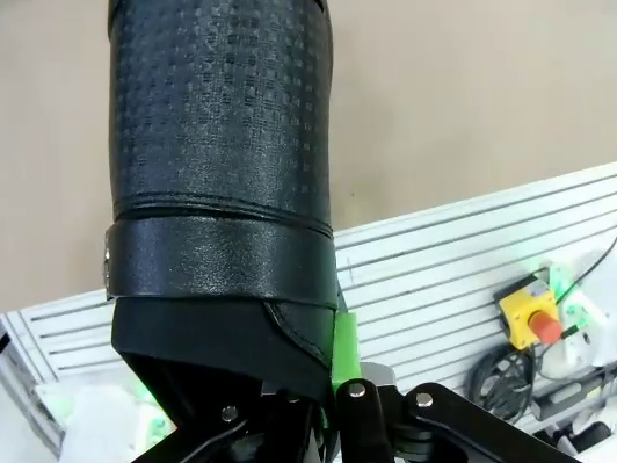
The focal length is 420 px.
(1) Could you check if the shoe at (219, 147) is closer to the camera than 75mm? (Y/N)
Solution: N.
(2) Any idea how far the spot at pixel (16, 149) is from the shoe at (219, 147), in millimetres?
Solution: 316mm.
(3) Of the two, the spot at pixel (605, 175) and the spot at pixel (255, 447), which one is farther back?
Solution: The spot at pixel (605, 175).
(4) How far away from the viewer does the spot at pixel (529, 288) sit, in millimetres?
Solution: 546mm.
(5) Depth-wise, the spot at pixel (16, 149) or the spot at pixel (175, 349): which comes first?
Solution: The spot at pixel (175, 349).
